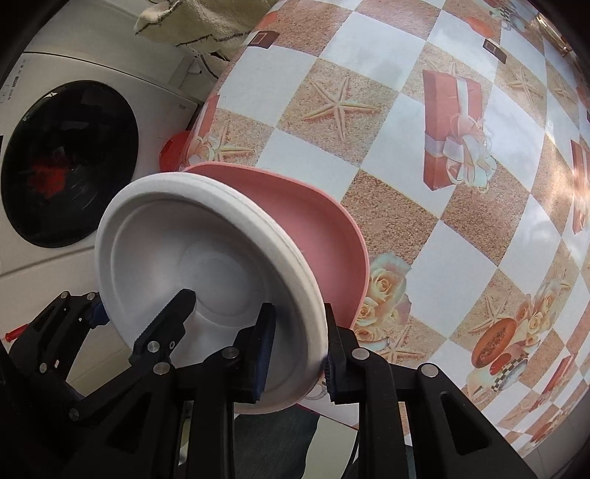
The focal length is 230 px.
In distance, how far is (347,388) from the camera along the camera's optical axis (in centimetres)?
6.5

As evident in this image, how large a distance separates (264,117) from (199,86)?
2.830ft

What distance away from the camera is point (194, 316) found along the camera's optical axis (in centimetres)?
13.9

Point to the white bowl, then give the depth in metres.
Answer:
[177,243], 0.122 metres

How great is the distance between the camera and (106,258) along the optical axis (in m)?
0.095

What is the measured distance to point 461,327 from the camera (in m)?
0.131

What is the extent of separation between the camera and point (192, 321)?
0.454ft

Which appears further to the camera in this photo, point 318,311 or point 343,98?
point 343,98

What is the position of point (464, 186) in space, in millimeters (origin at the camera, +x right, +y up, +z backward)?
(110, 42, -115)

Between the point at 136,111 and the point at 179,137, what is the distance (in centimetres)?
17.4

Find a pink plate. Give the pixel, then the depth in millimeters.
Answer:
(313, 220), 115 millimeters

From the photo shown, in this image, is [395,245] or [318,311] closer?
[318,311]

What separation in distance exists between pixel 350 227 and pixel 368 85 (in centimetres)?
10.1

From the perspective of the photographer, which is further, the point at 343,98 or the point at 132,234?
the point at 343,98

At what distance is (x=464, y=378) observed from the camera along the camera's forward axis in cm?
13.6

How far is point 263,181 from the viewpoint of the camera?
4.40 inches

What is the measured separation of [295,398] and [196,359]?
75mm

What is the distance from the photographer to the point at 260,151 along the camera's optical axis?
143 mm

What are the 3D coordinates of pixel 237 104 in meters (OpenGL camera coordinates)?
(-0.043, 0.107, -0.137)
